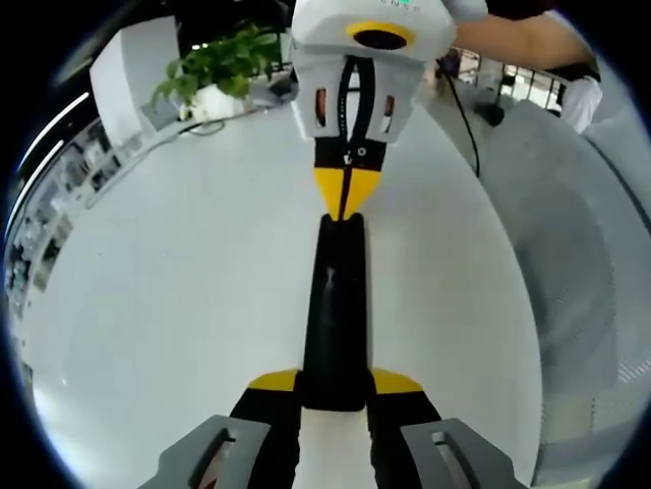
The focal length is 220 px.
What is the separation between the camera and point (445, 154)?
28.8 cm

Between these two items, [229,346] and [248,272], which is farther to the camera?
[248,272]

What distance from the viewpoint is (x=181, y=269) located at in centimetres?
17.8

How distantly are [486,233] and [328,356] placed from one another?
198mm

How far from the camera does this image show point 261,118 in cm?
42.6

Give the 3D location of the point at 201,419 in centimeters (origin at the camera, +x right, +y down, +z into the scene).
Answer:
(-9.8, 11.5, 10.4)

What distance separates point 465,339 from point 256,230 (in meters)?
0.205

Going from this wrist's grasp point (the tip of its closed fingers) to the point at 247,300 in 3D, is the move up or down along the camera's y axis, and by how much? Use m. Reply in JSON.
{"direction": "up", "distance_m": 0.020}

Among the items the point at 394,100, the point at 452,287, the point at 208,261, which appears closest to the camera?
the point at 394,100

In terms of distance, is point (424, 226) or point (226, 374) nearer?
point (226, 374)

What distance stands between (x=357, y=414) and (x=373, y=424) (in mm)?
55

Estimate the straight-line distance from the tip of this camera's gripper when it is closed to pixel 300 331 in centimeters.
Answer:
3.0

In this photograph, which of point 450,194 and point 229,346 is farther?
point 450,194

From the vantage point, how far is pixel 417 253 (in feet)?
0.583

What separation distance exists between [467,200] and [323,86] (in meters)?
0.207

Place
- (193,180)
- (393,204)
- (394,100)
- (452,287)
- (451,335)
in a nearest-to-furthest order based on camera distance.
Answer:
(394,100), (451,335), (452,287), (393,204), (193,180)

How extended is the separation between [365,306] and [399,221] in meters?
0.097

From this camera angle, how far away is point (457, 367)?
0.401 ft

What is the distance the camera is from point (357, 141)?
13.0cm

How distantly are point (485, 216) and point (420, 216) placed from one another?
0.089 m

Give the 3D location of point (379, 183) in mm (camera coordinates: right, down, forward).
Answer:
(50, -89, 235)

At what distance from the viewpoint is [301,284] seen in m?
0.165

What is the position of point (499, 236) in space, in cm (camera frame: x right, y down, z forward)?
(17.9, -2.7, 18.7)

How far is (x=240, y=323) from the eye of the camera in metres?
0.148

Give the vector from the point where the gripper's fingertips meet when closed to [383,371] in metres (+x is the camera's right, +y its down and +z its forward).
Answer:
(0.027, 0.005, -0.026)

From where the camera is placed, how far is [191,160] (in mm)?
327

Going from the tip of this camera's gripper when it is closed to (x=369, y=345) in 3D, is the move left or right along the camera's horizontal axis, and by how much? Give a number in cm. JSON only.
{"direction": "right", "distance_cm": 2.5}
